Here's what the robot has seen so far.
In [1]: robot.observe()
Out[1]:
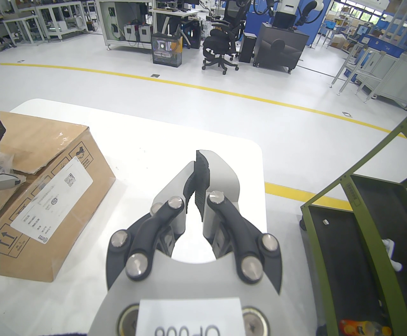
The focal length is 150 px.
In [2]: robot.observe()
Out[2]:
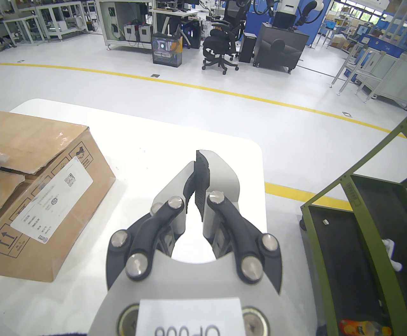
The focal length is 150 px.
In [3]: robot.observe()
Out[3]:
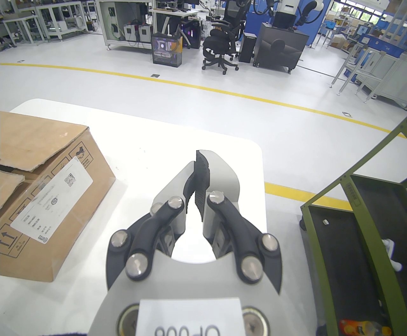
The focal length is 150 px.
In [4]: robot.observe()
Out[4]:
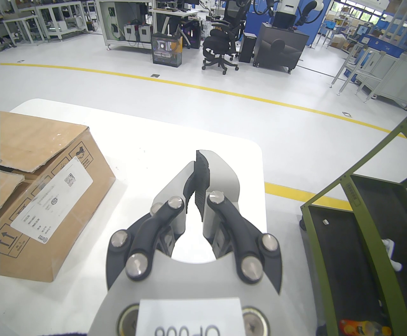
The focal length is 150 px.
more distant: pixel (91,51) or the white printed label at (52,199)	pixel (91,51)
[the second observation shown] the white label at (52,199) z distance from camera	0.8 ft
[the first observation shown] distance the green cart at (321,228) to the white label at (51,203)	3.7 ft
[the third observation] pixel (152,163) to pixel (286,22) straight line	11.7 ft
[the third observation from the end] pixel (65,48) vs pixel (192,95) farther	pixel (65,48)
